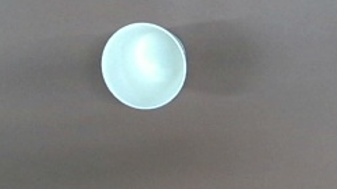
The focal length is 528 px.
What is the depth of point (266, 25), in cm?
53.8
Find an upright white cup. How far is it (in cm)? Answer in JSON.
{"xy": [144, 65], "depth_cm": 52.3}
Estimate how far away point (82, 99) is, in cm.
56.0
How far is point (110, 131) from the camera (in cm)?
56.5
